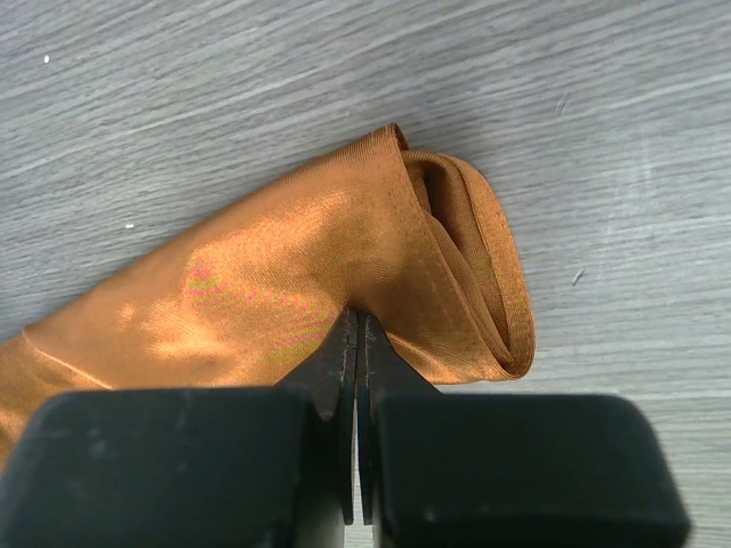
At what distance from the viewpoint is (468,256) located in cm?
13.3

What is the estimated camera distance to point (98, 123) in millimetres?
163

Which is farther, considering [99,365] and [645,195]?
[99,365]

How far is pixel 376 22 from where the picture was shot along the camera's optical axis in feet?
0.410

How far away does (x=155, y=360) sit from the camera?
0.187 metres

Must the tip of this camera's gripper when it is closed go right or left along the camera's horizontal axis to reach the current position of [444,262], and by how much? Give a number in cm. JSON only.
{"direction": "right", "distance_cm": 2.5}

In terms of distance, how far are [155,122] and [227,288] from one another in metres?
0.063

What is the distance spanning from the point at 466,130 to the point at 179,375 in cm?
15.0

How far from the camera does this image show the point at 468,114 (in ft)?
0.415

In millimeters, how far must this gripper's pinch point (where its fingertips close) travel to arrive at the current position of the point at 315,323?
16

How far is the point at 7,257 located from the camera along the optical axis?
20.2cm

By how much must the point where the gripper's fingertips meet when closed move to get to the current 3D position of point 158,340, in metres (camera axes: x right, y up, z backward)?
(-0.082, -0.009, -0.032)

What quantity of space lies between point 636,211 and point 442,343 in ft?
0.217

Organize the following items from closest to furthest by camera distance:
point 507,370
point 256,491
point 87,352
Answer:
1. point 256,491
2. point 507,370
3. point 87,352

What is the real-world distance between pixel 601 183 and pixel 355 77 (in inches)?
3.01

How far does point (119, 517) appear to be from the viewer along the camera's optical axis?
0.029 metres

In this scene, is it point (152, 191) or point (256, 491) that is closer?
point (256, 491)

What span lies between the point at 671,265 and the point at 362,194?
0.090m

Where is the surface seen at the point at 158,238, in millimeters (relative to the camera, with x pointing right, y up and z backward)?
(-81, 14, -173)

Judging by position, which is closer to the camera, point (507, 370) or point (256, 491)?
point (256, 491)

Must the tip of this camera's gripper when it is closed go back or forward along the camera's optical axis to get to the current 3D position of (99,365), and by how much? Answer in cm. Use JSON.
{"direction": "forward", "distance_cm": 4.8}

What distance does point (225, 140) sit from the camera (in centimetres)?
15.1

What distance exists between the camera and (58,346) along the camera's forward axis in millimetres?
200

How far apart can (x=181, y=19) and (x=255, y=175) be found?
0.174ft

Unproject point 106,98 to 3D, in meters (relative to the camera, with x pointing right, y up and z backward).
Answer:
(-0.093, 0.062, -0.158)

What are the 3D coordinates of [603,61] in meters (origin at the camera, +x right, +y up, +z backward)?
(0.060, 0.054, -0.113)

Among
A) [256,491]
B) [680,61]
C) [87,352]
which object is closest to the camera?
[256,491]
